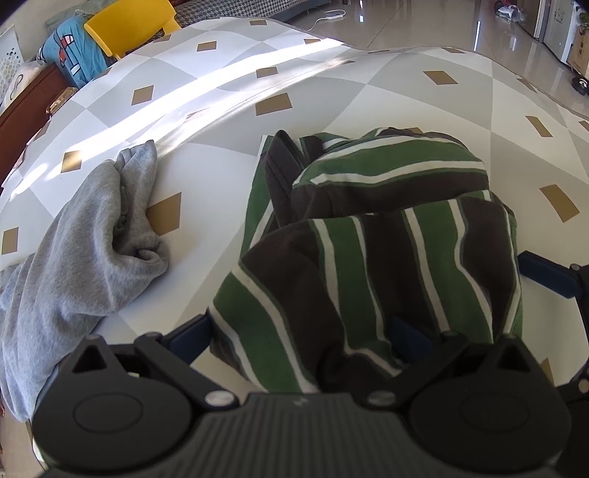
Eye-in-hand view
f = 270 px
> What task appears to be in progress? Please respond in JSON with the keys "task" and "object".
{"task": "handling or folding clothing", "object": "green, dark and white striped garment"}
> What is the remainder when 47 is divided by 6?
The remainder when 47 is divided by 6 is 5.
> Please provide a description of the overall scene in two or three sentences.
A dark gripper with blue-tipped fingers is positioned over a table covered with a pale, diamond-patterned cloth. A green, dark and white striped garment lies in front of it, and a grey garment lies to the left. A yellow chair and a shiny tiled floor are visible in the background, and a band of sunlight crosses the table.
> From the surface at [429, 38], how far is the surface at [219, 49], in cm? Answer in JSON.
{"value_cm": 123.8}
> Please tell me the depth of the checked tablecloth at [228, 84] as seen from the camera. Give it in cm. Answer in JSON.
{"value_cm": 44.5}
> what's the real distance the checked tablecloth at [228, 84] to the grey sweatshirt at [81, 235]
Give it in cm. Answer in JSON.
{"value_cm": 41.2}
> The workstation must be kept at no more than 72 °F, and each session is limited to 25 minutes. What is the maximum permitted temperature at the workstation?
72 °F.
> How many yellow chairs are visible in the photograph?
One yellow chair.
